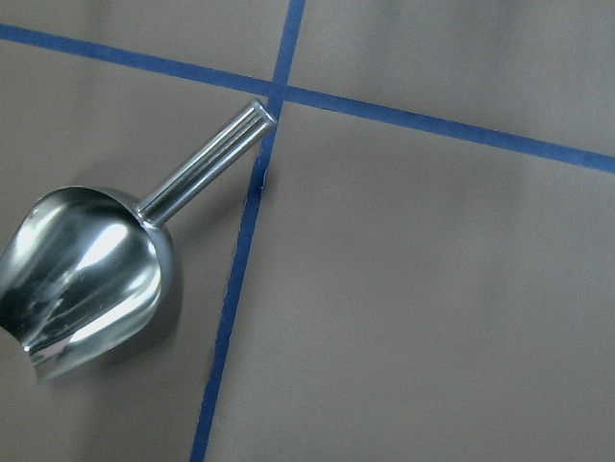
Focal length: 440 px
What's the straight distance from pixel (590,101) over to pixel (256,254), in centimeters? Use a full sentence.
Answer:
The actual distance between pixel (590,101) and pixel (256,254) is close to 23.8 centimeters.
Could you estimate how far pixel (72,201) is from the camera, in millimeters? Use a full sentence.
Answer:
Measured from the camera, pixel (72,201) is 265 millimeters away.
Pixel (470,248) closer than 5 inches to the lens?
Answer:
no
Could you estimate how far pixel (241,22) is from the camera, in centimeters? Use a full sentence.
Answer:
The z-distance from the camera to pixel (241,22) is 29.0 centimeters.
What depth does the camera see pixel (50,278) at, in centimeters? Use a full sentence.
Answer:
Pixel (50,278) sits 28.0 centimeters from the camera.
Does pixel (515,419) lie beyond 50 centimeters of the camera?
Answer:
no
